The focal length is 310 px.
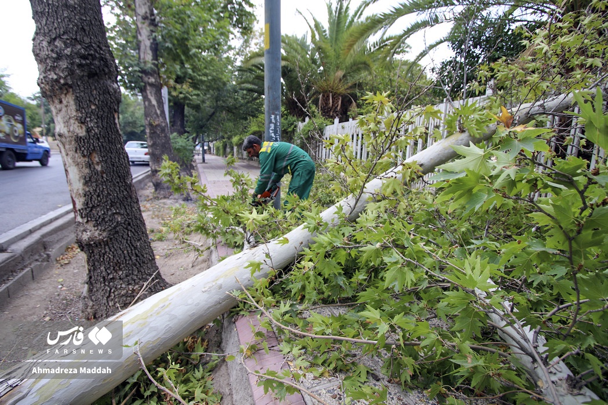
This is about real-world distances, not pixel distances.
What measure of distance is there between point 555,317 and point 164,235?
5.95 meters

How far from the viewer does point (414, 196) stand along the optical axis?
3.40 meters

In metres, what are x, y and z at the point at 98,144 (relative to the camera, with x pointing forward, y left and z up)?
(2.88, 1.90, 0.54)

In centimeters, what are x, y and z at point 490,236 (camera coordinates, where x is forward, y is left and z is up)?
(257, -154, -28)

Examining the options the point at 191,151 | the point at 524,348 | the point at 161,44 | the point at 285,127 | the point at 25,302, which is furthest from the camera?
the point at 285,127

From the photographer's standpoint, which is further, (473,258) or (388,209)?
(388,209)

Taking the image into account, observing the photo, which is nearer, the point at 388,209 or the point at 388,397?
the point at 388,397

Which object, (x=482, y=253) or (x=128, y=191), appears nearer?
(x=482, y=253)

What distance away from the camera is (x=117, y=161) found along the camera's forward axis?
3016 mm

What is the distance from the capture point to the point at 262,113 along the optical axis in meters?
20.9

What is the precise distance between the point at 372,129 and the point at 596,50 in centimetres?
284

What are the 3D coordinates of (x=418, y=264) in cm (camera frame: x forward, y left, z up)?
(144, -53, -29)

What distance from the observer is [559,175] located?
1.05m

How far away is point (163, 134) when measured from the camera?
893cm

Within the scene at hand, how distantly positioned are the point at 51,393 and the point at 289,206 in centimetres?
229

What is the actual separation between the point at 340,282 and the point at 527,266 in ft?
4.09

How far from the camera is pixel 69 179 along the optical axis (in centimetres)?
287

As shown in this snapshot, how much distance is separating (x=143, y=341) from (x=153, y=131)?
312 inches

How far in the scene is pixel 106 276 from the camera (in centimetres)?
298

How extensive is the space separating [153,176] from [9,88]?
47958mm

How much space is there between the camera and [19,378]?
1920mm

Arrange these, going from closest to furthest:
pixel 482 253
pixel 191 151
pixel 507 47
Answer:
1. pixel 482 253
2. pixel 507 47
3. pixel 191 151

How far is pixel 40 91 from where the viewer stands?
284 centimetres
